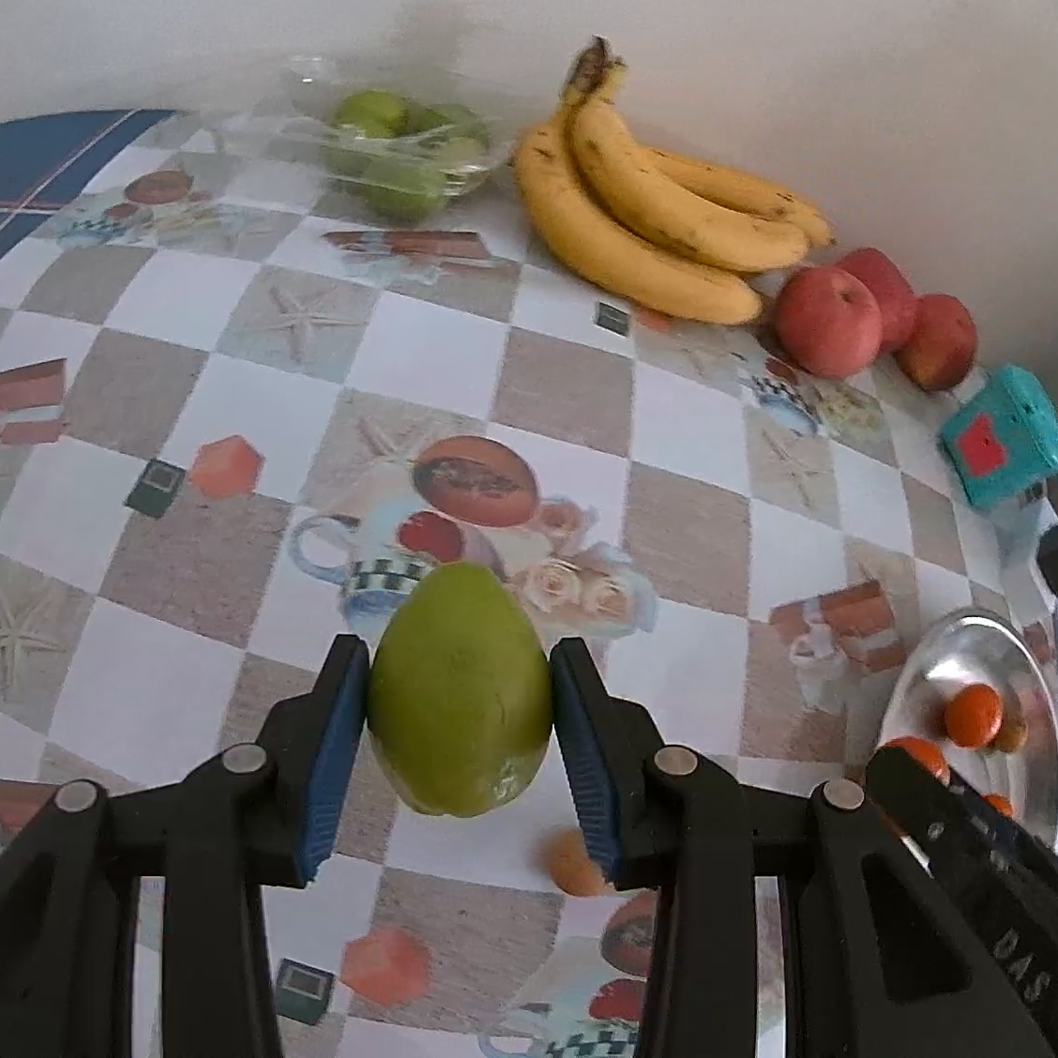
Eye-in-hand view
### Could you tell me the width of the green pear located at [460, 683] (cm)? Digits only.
3.5

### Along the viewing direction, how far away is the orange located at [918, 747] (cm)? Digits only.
12.9

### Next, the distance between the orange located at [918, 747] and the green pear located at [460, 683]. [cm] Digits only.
16.0

